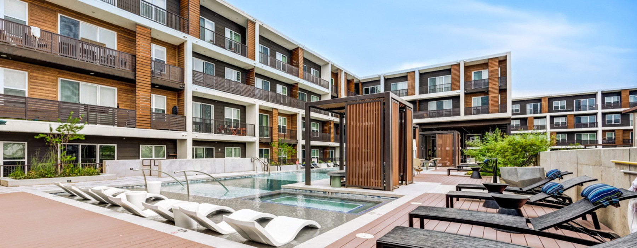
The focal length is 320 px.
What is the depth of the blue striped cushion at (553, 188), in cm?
491.8
